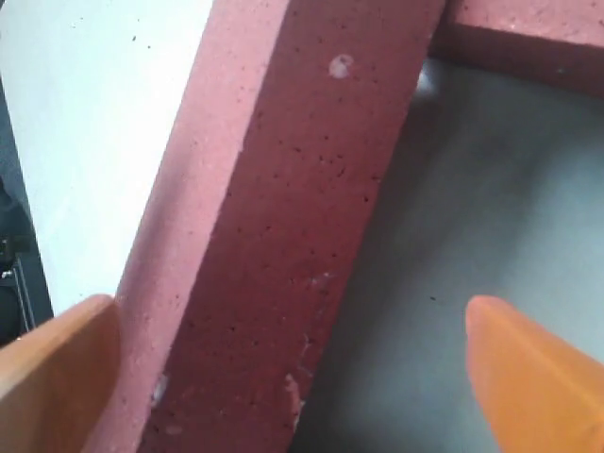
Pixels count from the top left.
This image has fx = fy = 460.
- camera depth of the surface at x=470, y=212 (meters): 0.210
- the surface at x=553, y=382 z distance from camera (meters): 0.085
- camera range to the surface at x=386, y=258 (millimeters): 232
